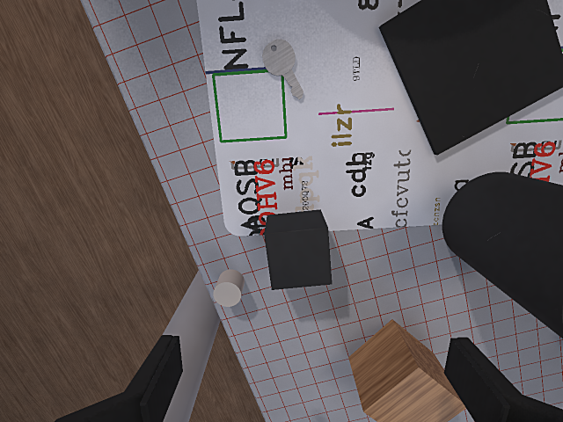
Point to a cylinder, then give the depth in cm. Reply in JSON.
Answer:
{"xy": [229, 288], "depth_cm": 24.6}

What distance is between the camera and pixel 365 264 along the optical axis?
263mm

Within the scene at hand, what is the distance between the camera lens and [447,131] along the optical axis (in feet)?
0.74

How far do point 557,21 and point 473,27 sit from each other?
2.35 inches

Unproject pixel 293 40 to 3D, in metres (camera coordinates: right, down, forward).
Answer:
(0.008, -0.119, 0.214)

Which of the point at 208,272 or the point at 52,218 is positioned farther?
the point at 52,218

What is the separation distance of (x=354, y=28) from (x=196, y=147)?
141 millimetres

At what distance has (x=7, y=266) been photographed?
3.118 feet

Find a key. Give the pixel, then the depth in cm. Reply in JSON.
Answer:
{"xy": [282, 63], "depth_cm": 21.5}

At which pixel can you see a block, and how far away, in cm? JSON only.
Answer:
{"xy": [297, 250], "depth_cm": 21.2}

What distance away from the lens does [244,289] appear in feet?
0.89

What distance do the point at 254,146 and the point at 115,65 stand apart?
4.46 inches

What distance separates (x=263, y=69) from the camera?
0.719 ft

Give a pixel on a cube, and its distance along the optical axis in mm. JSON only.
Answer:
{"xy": [402, 379], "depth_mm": 228}

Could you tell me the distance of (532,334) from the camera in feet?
0.93

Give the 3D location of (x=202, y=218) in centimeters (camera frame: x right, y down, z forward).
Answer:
(-6.5, 0.6, 25.2)

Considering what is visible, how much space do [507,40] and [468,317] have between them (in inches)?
8.83

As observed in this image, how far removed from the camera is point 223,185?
24.3cm

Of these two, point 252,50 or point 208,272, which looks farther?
point 208,272

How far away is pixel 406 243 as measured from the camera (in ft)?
0.84

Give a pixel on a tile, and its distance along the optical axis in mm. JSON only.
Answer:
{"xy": [473, 62], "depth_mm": 212}

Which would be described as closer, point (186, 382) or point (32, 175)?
point (186, 382)
